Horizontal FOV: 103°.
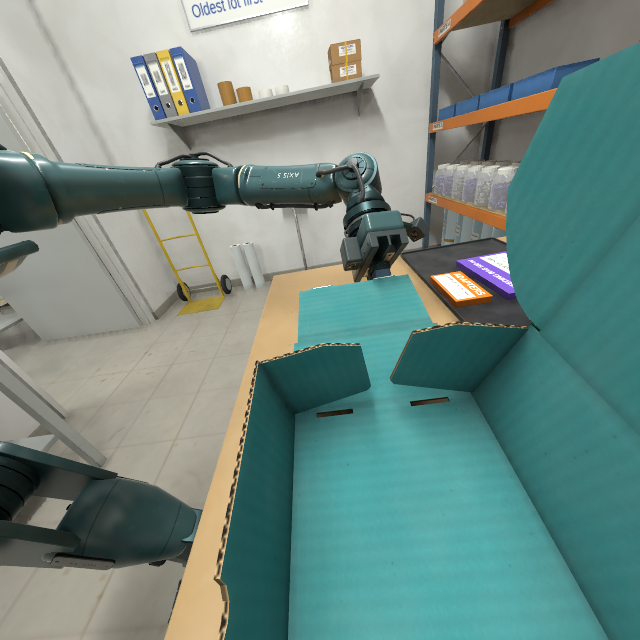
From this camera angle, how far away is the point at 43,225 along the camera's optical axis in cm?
30.3

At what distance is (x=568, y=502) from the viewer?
137mm

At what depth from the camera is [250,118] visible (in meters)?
2.019

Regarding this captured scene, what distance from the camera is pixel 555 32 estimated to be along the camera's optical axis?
1405mm

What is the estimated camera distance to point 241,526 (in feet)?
0.382

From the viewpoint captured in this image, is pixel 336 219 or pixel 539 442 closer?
pixel 539 442

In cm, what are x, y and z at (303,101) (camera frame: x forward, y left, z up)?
(197.1, 12.7, 168.6)

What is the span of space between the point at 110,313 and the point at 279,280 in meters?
2.374

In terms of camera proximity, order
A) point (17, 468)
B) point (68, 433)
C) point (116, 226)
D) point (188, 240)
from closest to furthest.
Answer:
point (17, 468) → point (68, 433) → point (116, 226) → point (188, 240)

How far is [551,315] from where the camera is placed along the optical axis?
15.1cm

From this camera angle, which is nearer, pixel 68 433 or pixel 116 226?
pixel 68 433

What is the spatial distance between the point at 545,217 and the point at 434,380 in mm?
128

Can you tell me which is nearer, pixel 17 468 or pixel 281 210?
pixel 17 468

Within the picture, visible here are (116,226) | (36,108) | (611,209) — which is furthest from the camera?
(116,226)

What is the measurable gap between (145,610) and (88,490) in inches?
27.63

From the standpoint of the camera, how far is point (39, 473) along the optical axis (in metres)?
0.403

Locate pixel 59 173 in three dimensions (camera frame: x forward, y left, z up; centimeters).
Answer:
(30.3, 30.9, 17.4)

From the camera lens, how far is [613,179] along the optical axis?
11.9cm

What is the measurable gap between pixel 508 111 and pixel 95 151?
2.763m

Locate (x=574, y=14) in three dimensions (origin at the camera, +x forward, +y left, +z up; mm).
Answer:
(1298, -1294, 1553)

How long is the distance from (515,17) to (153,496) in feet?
9.553

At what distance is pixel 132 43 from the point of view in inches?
69.95

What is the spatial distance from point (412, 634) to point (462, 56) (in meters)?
2.896
